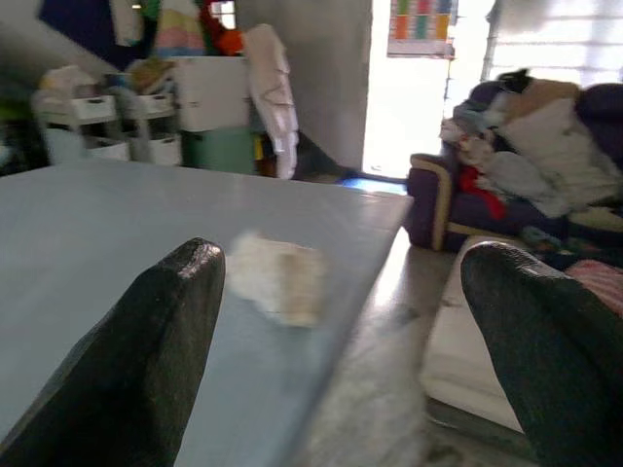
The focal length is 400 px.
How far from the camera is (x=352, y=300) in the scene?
36.5 cm

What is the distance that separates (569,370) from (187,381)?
6.6 centimetres

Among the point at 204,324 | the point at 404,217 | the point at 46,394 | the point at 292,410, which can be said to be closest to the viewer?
the point at 46,394

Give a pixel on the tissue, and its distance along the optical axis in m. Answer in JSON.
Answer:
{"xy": [278, 278], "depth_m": 0.364}

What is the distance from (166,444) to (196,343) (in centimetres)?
1.8

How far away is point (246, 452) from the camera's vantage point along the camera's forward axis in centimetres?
22.2

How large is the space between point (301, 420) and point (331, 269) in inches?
7.67

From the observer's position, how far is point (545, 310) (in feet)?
0.227

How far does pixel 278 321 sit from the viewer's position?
1.098 feet

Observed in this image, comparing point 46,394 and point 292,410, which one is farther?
point 292,410

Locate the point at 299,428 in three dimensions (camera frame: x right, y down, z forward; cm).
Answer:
(-0.7, 12.1, 23.7)

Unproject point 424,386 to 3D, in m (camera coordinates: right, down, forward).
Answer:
(0.296, 0.412, 1.021)

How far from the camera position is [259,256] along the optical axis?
0.394 meters

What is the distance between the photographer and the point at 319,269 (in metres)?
0.412

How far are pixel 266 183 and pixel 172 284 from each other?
0.734 m

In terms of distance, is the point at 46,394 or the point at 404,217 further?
the point at 404,217

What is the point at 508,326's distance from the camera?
0.265 feet

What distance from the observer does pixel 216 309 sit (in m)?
0.097
